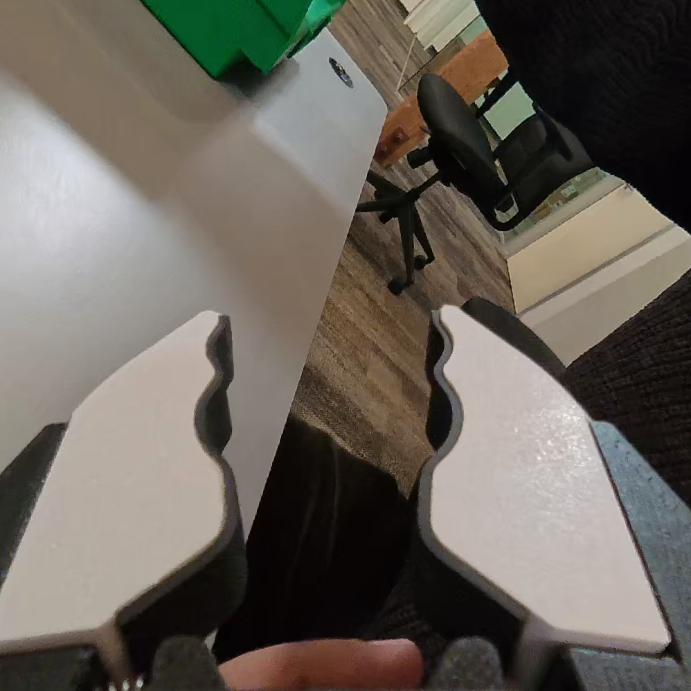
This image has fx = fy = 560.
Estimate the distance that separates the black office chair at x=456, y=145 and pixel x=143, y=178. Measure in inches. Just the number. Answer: 70.9
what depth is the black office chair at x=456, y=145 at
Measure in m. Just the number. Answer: 1.871
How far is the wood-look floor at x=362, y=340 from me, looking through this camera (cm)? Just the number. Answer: 183.9
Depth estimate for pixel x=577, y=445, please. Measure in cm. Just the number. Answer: 8.6
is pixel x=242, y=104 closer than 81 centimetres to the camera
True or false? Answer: True.
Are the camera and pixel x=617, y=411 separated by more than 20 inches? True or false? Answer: False.
